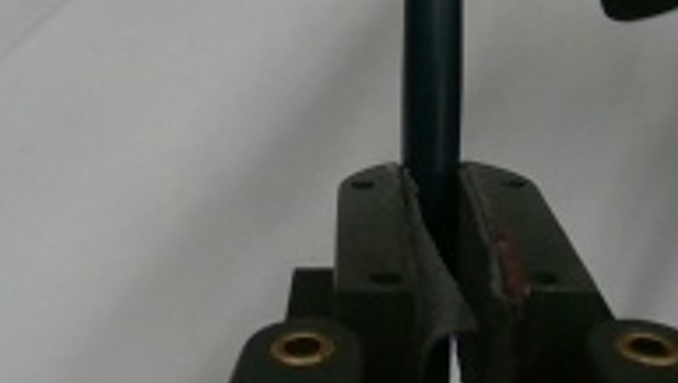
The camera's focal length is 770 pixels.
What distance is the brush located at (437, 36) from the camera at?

About 3.6in.

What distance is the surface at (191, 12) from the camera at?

About 10.4in.

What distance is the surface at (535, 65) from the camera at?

About 10.1in.

